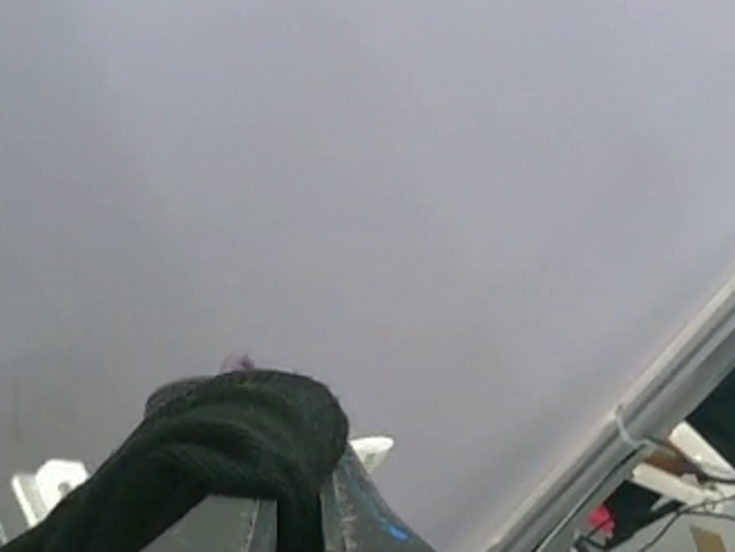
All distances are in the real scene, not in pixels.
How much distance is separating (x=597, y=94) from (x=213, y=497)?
611mm

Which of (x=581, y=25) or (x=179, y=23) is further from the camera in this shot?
(x=581, y=25)

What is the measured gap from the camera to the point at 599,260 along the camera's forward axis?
2.382ft

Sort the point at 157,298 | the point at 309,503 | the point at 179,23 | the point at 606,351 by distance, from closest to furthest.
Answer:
the point at 309,503, the point at 179,23, the point at 157,298, the point at 606,351

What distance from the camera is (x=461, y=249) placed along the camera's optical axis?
0.70 m

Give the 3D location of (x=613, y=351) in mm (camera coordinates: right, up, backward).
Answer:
(211, -66, -767)

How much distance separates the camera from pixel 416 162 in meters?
0.67

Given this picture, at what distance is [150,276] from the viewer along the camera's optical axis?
26.21 inches

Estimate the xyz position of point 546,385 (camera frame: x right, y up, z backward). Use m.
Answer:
(0.155, -0.096, -0.772)

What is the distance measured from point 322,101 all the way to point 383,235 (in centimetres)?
11.5

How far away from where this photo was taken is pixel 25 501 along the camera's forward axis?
32.2 centimetres

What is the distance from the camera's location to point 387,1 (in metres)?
0.61

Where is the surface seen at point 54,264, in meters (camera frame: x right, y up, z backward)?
(-0.235, 0.008, -0.649)

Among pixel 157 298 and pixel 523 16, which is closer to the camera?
pixel 523 16

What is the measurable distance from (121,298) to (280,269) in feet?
0.41

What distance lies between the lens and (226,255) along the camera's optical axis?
0.67 metres

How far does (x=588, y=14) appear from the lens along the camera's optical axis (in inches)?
25.24

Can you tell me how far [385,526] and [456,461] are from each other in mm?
712

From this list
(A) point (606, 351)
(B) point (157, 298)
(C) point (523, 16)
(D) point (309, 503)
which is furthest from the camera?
(A) point (606, 351)

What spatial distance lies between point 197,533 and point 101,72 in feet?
1.82

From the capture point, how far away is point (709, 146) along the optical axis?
699 millimetres

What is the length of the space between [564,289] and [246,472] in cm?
64.5

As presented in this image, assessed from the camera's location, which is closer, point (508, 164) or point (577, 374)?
point (508, 164)
